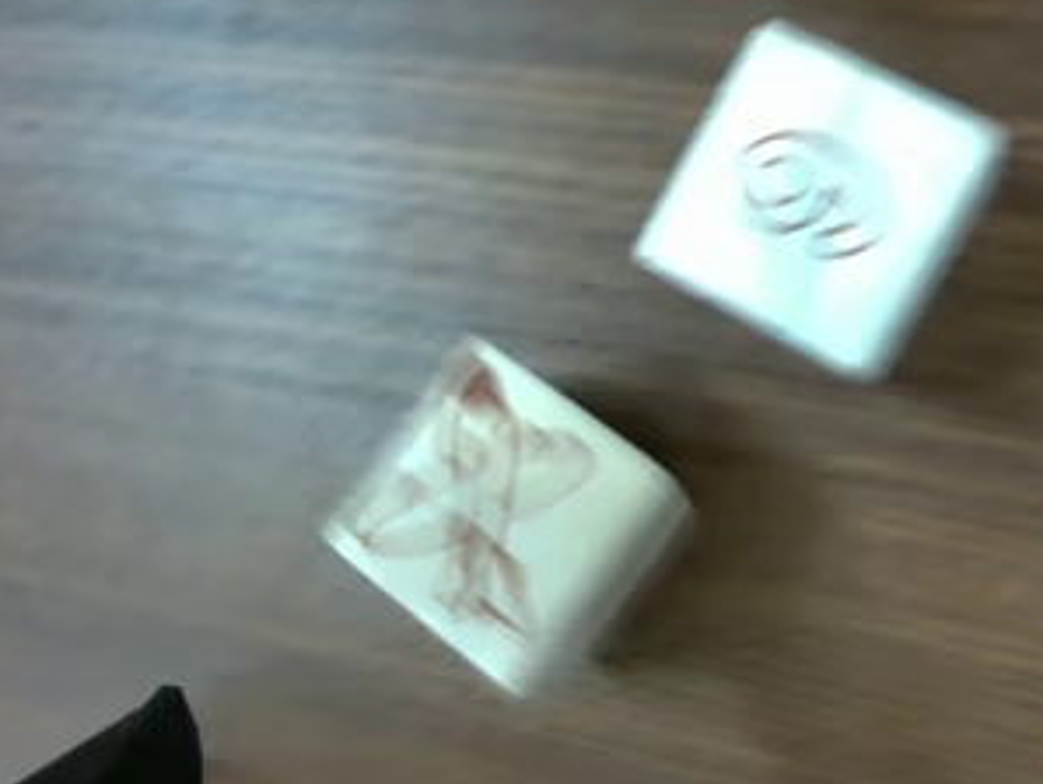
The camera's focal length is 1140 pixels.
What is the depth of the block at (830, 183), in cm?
12.4
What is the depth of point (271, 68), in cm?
17.8
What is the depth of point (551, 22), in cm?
16.6
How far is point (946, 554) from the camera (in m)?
0.149
